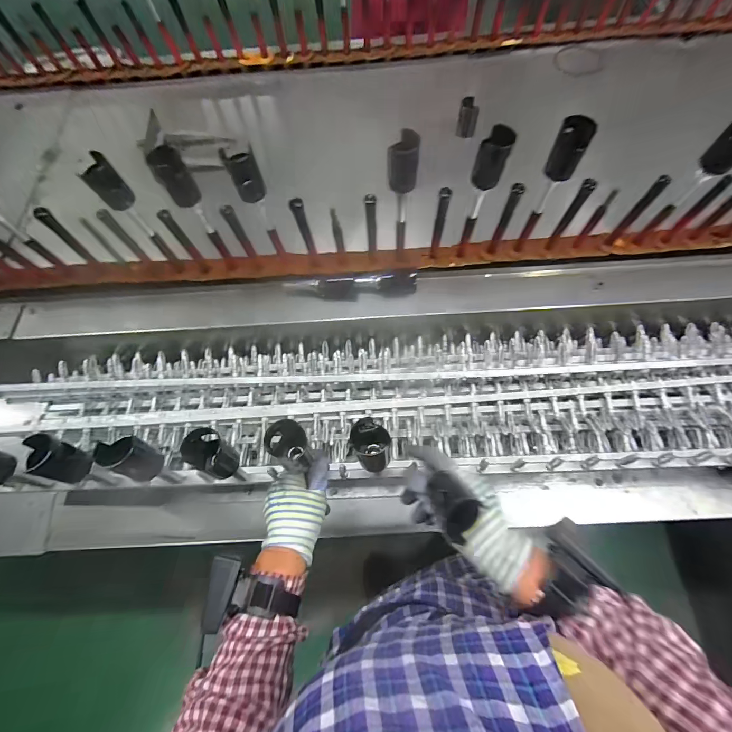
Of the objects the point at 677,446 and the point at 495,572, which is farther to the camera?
the point at 677,446

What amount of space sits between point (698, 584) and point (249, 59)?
2006 millimetres

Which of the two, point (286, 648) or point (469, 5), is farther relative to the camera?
point (469, 5)

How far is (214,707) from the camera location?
0.310m

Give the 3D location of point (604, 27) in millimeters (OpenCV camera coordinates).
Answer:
(571, -812, 860)

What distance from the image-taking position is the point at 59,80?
942mm

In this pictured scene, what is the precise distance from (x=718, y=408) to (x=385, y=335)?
59.0cm

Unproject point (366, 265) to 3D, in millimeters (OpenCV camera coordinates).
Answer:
(0, -183, 656)

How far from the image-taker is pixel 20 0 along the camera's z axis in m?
0.794

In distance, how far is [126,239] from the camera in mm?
609

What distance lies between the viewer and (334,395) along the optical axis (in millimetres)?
680

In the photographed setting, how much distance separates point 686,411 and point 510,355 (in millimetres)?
303

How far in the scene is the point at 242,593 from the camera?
385 mm

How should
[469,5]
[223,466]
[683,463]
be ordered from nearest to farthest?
[223,466], [683,463], [469,5]

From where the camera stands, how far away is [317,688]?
0.823ft

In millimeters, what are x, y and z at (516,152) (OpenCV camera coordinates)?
(409, -579, 973)

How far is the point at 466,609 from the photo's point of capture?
0.403m

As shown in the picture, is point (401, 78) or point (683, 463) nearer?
point (683, 463)

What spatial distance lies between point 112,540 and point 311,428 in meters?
0.436

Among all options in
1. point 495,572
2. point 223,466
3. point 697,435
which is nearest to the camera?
point 495,572

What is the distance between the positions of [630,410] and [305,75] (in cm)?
108.1

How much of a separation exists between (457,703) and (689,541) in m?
1.427

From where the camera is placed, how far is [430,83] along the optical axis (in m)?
0.909
